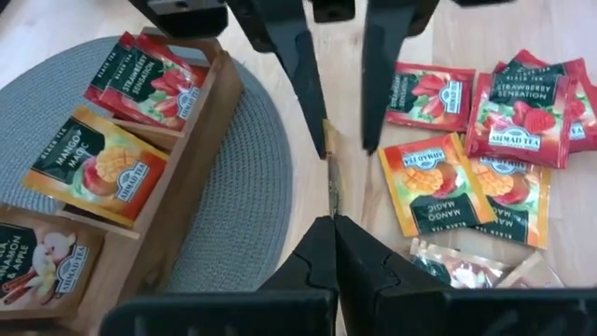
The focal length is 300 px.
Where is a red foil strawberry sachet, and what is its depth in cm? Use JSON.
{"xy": [150, 92], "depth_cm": 24.2}
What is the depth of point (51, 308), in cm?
20.0
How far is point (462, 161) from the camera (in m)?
0.233
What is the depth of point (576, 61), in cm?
23.2
